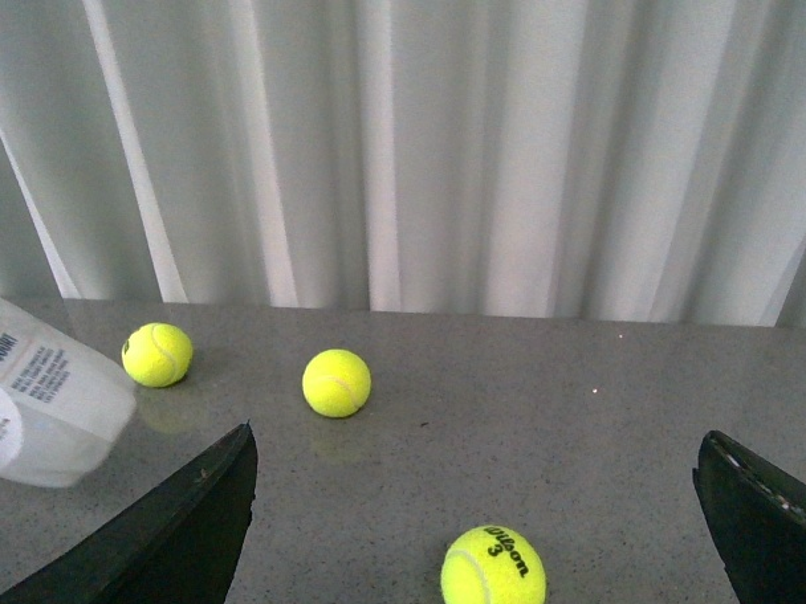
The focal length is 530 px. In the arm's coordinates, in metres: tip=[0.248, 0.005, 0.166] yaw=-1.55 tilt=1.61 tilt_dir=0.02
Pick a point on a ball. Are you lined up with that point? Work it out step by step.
Ball: pixel (491, 580)
Spot straight below the gripper: below the image
Error right in the image ≈ 0.028 m
Error up in the image ≈ 0.127 m
Image right, in the arm's axes = (cos(yaw), sin(yaw)) = (cos(-1.55), sin(-1.55)) = (0.021, -1.000)
Image up, in the arm's axes = (-sin(yaw), cos(yaw)) = (1.000, 0.021)
Move = error right × image right + error up × image up = 0.028 × (0.021, -1.000) + 0.127 × (1.000, 0.021) = (0.128, -0.025) m
Goal = tip + move = (0.248, 0.005) + (0.128, -0.025) = (0.376, -0.020) m
Distance to move = √(0.128² + (-0.025)²) = 0.130 m
Lined up (within 0.02 m)? 0.130 ≥ 0.02, so no
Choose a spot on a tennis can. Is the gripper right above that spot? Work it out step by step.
Tennis can: pixel (55, 409)
Spot straight below the gripper: below the image
Error right in the image ≈ -0.252 m
Error up in the image ≈ 0.197 m
Image right, in the arm's axes = (cos(yaw), sin(yaw)) = (cos(-1.55), sin(-1.55)) = (0.021, -1.000)
Image up, in the arm's axes = (-sin(yaw), cos(yaw)) = (1.000, 0.021)
Move = error right × image right + error up × image up = -0.252 × (0.021, -1.000) + 0.197 × (1.000, 0.021) = (0.192, 0.256) m
Goal = tip + move = (0.248, 0.005) + (0.192, 0.256) = (0.440, 0.261) m
Distance to move = √(0.192² + 0.256²) = 0.320 m
Lined up (within 0.02 m)? 0.320 ≥ 0.02, so no
